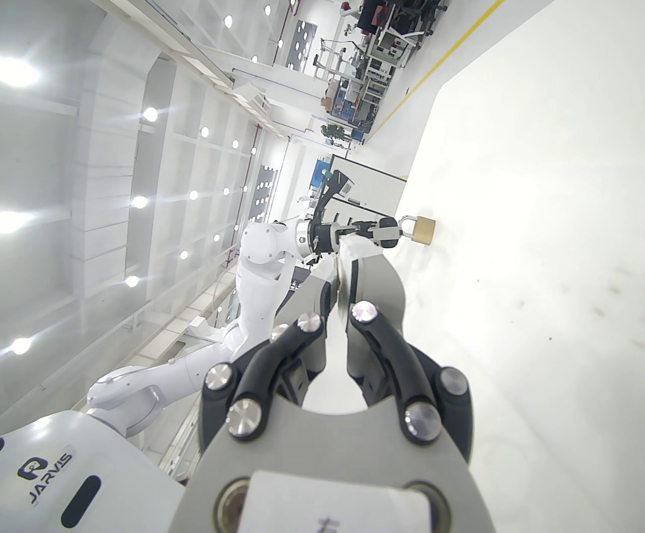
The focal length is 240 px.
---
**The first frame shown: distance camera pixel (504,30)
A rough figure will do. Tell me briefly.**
About 162 cm from the camera.

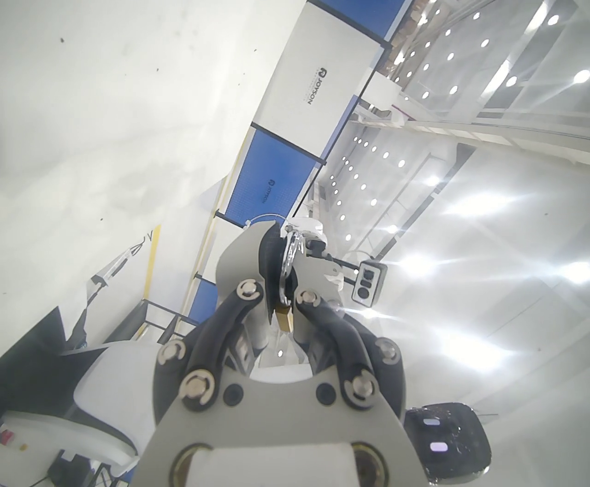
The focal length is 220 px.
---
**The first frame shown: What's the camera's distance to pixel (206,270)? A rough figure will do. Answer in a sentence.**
I'd estimate 622 cm.

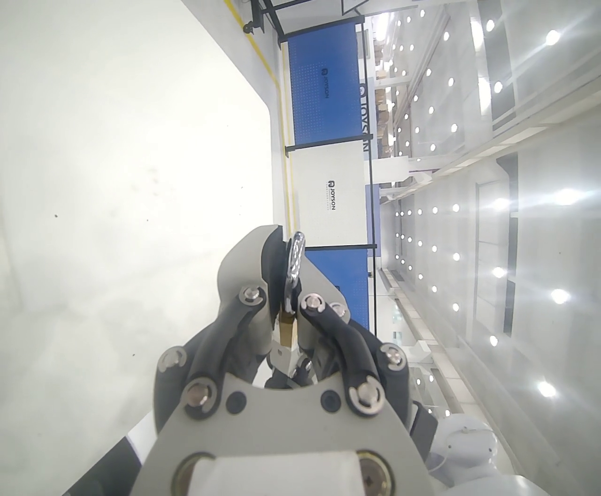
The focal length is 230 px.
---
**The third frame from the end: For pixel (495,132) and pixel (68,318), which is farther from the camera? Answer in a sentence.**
That would be pixel (68,318).

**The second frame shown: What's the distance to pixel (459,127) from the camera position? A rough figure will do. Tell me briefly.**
Somewhere near 503 cm.

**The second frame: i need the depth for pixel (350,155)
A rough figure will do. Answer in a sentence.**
I'd estimate 879 cm.

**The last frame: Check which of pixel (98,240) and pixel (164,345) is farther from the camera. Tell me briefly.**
Pixel (164,345), by depth.

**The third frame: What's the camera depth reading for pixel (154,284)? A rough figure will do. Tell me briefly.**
29 cm from the camera.

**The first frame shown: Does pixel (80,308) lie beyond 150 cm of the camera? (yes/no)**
yes

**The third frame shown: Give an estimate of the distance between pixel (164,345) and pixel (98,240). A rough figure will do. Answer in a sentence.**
That's roughly 17 cm.

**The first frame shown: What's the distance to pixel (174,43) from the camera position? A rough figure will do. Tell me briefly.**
Looks like 309 cm.

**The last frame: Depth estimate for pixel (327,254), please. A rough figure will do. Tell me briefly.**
Somewhere near 318 cm.

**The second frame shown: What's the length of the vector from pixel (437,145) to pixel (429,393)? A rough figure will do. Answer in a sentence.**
It's about 613 cm.

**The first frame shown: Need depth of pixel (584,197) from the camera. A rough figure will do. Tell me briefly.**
18 cm or so.

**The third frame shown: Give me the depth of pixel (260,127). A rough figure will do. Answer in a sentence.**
The camera is 64 cm from pixel (260,127).

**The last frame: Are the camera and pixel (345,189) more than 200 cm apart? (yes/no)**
yes

